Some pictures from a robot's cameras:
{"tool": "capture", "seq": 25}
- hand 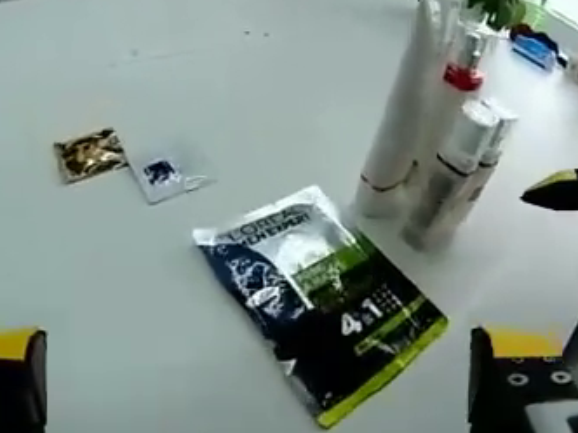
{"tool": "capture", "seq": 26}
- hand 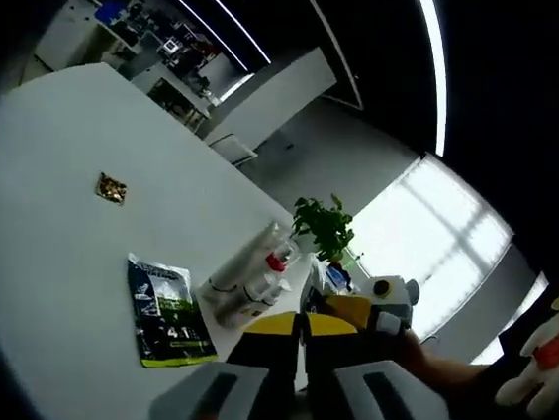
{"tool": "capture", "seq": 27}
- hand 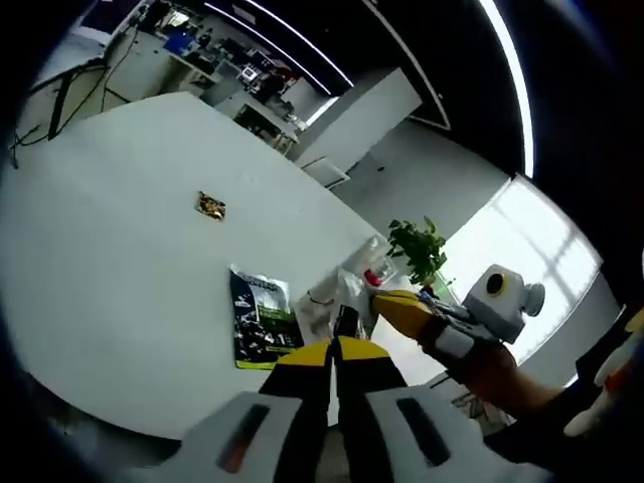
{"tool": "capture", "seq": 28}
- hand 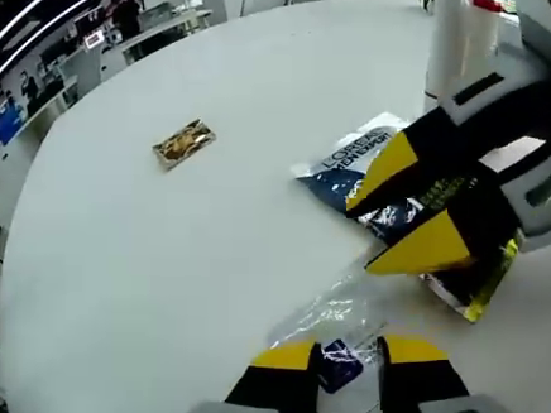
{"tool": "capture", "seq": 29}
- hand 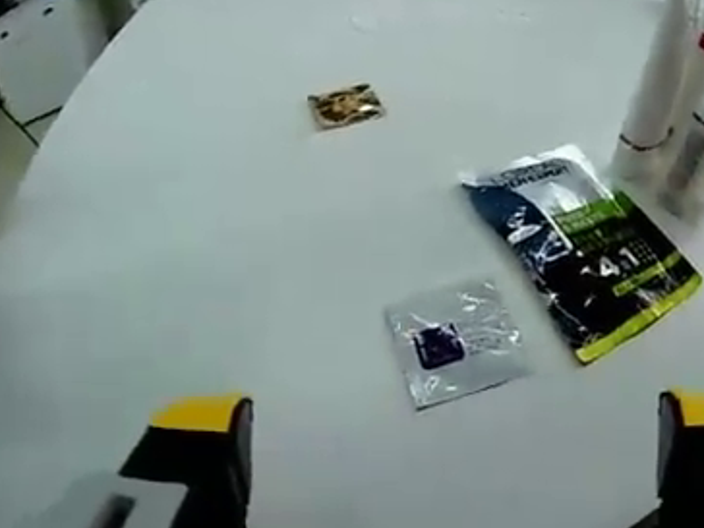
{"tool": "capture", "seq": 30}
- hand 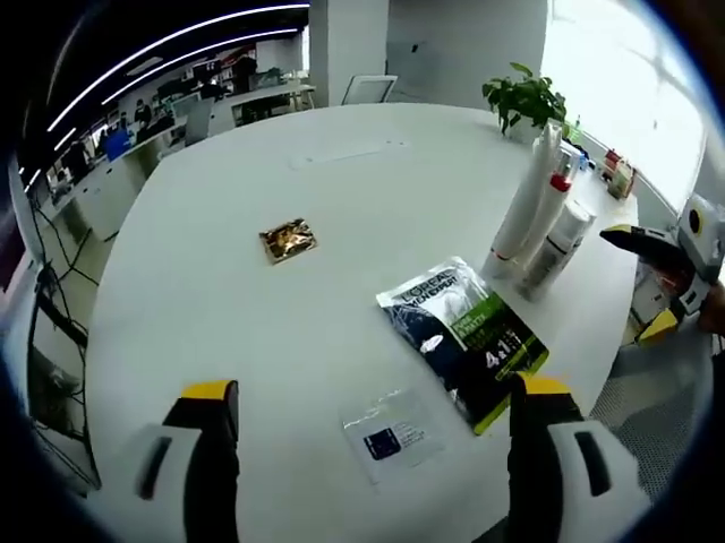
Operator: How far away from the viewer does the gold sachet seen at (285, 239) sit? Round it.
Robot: about 29 cm
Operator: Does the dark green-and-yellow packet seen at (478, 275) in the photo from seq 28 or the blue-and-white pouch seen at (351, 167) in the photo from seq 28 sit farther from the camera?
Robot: the blue-and-white pouch
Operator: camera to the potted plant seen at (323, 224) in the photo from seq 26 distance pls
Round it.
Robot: about 103 cm
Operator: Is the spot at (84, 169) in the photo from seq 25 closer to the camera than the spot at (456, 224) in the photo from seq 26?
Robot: yes
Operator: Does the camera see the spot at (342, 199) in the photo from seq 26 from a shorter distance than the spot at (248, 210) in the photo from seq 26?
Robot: no
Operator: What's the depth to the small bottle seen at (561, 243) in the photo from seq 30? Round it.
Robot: about 17 cm
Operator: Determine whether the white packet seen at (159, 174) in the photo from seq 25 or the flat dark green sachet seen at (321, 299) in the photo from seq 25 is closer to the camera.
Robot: the flat dark green sachet
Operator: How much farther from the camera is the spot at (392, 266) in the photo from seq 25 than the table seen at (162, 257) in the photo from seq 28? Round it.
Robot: 9 cm
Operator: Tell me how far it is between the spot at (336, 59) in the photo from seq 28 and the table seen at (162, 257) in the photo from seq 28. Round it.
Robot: about 35 cm
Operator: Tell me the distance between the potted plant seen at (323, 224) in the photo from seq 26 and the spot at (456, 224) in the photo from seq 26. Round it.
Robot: about 208 cm
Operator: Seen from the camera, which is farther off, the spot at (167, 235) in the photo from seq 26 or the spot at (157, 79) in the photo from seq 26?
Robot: the spot at (157, 79) in the photo from seq 26
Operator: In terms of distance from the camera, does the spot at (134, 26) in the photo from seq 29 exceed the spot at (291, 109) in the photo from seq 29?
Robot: yes
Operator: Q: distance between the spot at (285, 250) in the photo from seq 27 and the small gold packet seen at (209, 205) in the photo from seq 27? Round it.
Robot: about 19 cm
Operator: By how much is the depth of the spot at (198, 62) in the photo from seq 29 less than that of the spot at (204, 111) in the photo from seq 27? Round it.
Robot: 22 cm
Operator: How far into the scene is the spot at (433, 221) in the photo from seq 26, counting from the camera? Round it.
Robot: about 204 cm
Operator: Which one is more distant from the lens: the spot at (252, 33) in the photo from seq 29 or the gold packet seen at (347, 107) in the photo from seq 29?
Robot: the spot at (252, 33) in the photo from seq 29
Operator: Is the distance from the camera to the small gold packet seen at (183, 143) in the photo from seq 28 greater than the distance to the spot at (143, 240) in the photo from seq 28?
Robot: yes
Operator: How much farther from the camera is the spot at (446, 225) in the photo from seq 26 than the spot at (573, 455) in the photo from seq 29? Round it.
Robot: 176 cm
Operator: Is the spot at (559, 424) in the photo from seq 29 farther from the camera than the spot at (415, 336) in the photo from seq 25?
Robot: no
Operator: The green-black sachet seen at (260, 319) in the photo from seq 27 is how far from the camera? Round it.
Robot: about 28 cm
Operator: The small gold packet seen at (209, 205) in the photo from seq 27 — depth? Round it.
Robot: about 36 cm
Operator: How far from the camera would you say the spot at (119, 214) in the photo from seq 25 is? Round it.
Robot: about 26 cm
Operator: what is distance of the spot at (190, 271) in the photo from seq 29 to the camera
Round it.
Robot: about 26 cm
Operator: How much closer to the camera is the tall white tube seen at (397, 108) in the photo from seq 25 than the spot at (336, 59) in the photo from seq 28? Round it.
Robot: 11 cm
